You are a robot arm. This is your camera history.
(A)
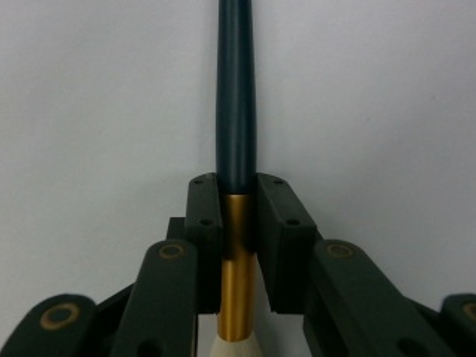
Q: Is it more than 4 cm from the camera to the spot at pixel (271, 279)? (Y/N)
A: Y.
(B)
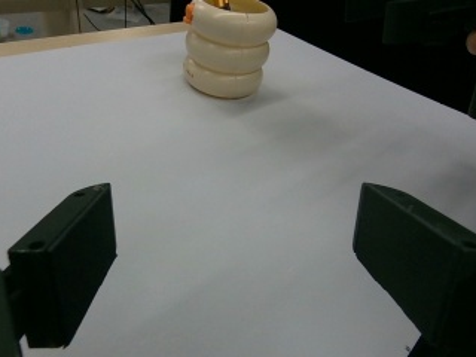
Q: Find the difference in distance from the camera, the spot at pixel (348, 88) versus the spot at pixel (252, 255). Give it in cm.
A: 26.1
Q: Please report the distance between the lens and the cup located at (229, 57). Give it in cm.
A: 35.5
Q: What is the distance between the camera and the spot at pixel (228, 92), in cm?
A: 38.5
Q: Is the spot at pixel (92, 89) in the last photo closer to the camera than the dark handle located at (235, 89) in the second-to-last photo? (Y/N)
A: N.
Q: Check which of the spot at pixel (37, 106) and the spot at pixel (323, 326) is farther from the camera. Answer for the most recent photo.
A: spot at pixel (37, 106)
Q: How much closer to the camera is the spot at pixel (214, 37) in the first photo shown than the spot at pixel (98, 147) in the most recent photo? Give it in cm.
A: 18.1
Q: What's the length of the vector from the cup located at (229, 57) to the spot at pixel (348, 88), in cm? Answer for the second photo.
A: 22.5
